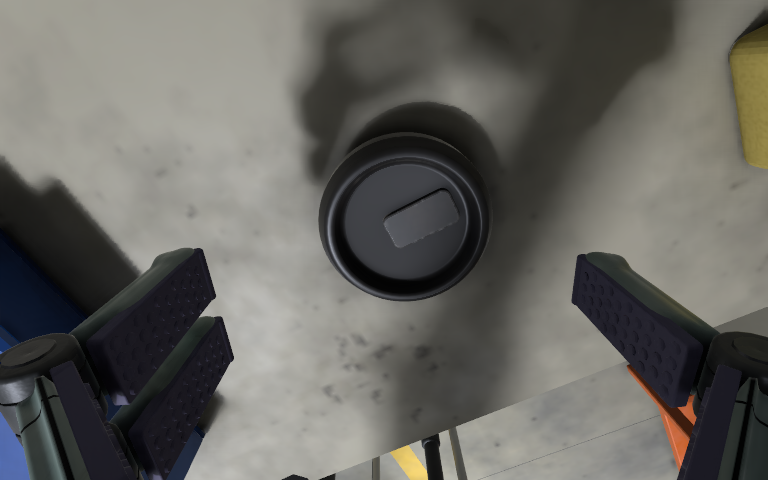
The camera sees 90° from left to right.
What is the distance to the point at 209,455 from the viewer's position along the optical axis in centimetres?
27.0

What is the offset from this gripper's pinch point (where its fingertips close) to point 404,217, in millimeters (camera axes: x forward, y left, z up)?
(45, -6, 28)

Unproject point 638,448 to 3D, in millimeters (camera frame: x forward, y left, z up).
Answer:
(1511, -998, -817)

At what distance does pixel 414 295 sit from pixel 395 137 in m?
0.07

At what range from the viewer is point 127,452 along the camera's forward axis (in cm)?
9.1

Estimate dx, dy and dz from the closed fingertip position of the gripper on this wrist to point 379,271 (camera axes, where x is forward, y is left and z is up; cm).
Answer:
(5.9, 0.6, 0.2)

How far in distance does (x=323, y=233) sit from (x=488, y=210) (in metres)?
0.07

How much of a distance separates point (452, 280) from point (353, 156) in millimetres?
74

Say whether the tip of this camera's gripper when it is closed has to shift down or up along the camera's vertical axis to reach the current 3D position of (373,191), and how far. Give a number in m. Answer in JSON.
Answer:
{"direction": "up", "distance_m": 0.040}

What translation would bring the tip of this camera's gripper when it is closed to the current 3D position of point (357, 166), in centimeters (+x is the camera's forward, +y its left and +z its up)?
(3.1, 1.5, 4.9)

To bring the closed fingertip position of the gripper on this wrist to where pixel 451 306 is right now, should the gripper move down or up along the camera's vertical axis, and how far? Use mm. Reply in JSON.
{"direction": "down", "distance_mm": 21}

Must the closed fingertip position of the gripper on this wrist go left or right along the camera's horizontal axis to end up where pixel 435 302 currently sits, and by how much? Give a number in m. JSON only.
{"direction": "right", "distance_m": 0.026}

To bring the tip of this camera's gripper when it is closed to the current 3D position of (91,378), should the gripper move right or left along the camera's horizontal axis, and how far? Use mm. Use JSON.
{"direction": "left", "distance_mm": 66}

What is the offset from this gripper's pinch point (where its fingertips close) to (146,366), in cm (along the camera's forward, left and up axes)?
(-3.9, 6.1, -1.3)

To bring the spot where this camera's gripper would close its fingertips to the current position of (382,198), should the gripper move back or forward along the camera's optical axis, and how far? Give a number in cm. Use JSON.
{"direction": "forward", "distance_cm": 4.5}

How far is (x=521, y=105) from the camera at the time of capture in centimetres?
18.2

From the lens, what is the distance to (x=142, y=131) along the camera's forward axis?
0.602 feet

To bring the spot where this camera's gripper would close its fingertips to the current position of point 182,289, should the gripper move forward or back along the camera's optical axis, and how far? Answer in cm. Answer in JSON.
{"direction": "back", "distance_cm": 2.1}

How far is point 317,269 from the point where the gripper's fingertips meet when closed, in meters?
0.09

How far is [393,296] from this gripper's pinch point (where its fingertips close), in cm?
5.6
